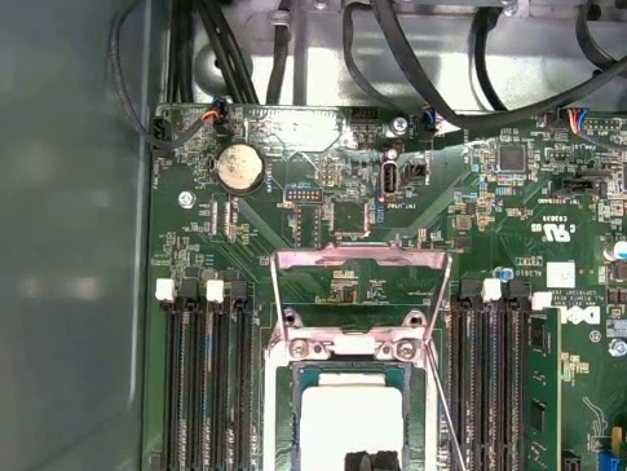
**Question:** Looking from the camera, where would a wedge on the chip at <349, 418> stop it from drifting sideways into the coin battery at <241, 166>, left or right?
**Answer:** Left

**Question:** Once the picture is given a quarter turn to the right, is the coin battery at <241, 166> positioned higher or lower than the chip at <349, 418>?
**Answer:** Higher

